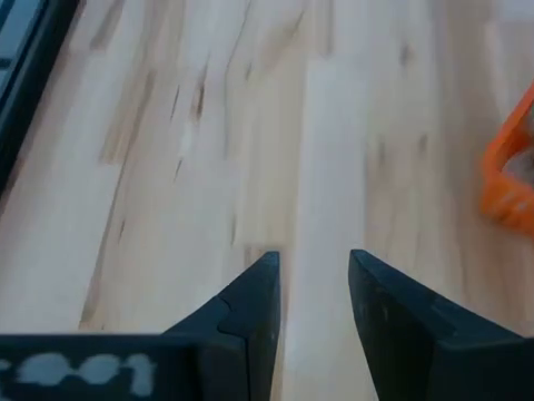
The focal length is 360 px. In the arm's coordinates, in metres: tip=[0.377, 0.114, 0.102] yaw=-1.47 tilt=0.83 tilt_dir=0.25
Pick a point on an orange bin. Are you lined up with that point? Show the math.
Orange bin: pixel (533, 213)
Where the gripper would land, going straight down: (334, 320)
Gap right in the picture ≈ 0.098 m
Gap up in the picture ≈ 0.039 m
Picture right, in the arm's axes = (cos(yaw), sin(yaw)) = (cos(-1.47), sin(-1.47)) = (0.101, -0.995)
Picture up, in the arm's axes = (-sin(yaw), cos(yaw)) = (0.995, 0.101)
Move = gap right × picture right + gap up × picture up = 0.098 × (0.101, -0.995) + 0.039 × (0.995, 0.101) = (0.049, -0.094) m
New position = tip + move = (0.377, 0.114) + (0.049, -0.094) = (0.426, 0.020) m
Distance to move = √(0.049² + (-0.094)²) = 0.106 m
Lined up (within 0.02 m)? 0.106 ≥ 0.02, so no
